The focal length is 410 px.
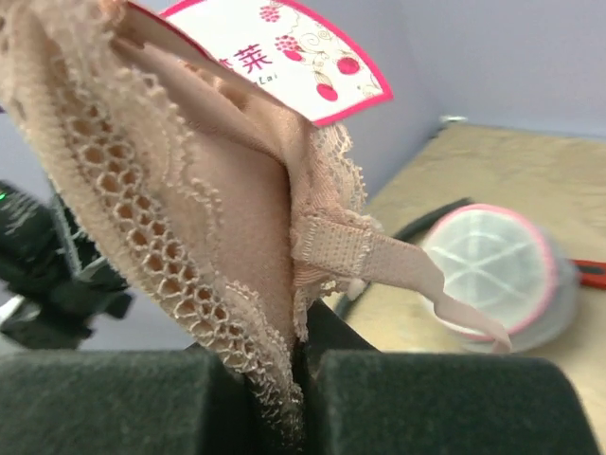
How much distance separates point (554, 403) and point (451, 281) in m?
0.49

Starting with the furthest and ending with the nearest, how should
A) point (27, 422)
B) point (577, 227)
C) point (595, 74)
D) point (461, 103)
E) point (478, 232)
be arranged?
point (461, 103), point (595, 74), point (577, 227), point (478, 232), point (27, 422)

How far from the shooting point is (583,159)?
66.4 centimetres

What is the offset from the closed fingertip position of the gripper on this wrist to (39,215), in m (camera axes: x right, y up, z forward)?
(-0.182, 0.026, 0.138)

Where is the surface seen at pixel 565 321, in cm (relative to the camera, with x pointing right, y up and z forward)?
(30.4, -10.9, 48.3)

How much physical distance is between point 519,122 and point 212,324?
0.88m

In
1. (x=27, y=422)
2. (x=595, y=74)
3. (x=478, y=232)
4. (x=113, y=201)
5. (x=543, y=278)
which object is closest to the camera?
(x=27, y=422)

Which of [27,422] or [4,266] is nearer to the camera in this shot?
[27,422]

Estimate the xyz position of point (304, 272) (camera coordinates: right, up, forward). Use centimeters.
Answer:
(0.0, -1.0, 9.1)

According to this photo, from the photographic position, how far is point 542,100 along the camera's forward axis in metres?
0.73

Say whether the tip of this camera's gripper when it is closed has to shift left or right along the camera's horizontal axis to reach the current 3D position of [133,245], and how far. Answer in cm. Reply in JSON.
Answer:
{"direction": "left", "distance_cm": 1.8}

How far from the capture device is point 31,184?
0.60 m

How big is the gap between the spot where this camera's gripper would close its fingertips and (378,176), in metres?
0.81

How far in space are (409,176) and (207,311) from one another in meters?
0.85

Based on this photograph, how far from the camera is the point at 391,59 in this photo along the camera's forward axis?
0.87 meters

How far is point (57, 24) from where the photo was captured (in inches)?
2.04

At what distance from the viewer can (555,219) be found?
2.018 feet

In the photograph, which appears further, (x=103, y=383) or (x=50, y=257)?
(x=50, y=257)

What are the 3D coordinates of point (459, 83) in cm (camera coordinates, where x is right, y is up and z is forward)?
(32.2, 29.5, 86.0)

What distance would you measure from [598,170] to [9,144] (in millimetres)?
872

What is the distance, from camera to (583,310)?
19.89 inches

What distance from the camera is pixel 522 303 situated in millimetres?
461

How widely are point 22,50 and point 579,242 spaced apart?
66.3cm

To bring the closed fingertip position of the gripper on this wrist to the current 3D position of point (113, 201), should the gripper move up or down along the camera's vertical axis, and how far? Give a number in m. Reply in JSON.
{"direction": "up", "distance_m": 0.021}

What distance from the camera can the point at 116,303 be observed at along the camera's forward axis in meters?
0.34

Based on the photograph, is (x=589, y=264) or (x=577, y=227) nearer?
(x=589, y=264)

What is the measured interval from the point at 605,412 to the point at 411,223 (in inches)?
15.12
